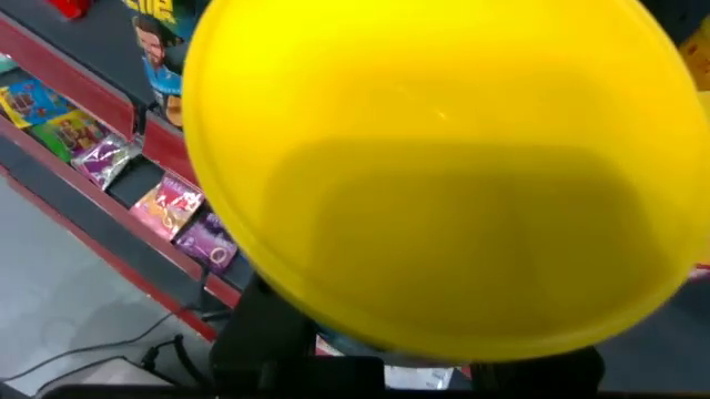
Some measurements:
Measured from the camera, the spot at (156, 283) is 106.1 centimeters away.
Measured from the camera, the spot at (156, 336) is 107.8 centimeters away.
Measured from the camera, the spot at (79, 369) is 101.7 centimeters away.
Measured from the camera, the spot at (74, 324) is 107.6 centimeters away.
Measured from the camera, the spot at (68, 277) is 113.3 centimeters away.
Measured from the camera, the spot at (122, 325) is 108.5 centimeters away.
